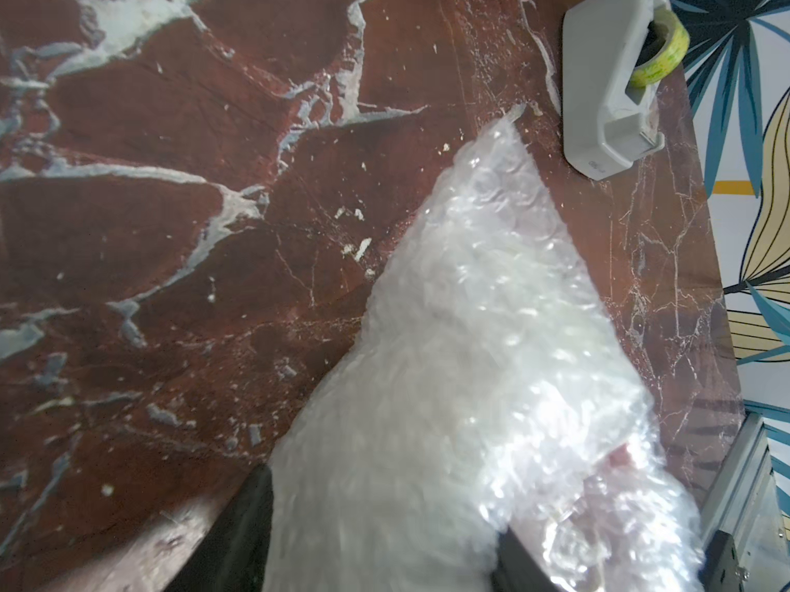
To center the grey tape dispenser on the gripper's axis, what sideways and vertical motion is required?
17.1 centimetres to the right, 9.6 centimetres up
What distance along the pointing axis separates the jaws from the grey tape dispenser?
19.9 centimetres
